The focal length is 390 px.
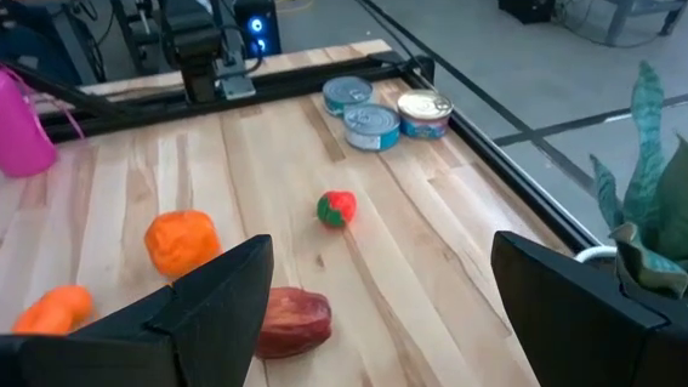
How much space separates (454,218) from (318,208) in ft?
0.559

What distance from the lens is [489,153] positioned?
0.565m

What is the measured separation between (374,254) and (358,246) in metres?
0.021

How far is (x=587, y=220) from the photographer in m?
1.622

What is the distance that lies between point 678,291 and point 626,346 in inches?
10.00

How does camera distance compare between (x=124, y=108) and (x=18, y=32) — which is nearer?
(x=124, y=108)

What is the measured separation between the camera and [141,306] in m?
0.067

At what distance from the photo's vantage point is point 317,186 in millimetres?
545

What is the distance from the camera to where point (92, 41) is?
1.570m

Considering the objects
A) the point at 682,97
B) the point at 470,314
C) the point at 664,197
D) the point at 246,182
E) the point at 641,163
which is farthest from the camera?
the point at 682,97

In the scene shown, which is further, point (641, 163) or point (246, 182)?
point (246, 182)

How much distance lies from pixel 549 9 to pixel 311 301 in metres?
3.684

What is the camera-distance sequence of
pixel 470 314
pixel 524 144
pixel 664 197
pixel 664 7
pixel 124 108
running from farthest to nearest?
pixel 664 7, pixel 524 144, pixel 124 108, pixel 470 314, pixel 664 197

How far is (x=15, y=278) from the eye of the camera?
1.457 ft

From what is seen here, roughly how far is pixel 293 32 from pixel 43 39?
2.025 meters

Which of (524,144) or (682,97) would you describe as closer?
(524,144)

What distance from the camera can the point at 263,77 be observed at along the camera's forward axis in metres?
0.742

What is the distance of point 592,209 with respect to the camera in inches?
65.73

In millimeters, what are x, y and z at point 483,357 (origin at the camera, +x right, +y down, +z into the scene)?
(130, 153, 366)

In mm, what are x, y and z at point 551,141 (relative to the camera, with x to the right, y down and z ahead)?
(1099, -276, 2050)

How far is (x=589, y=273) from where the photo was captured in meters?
0.078

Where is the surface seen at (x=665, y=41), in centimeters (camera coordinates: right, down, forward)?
(247.7, -116.7, 292.6)

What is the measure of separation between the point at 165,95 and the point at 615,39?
3.396 m
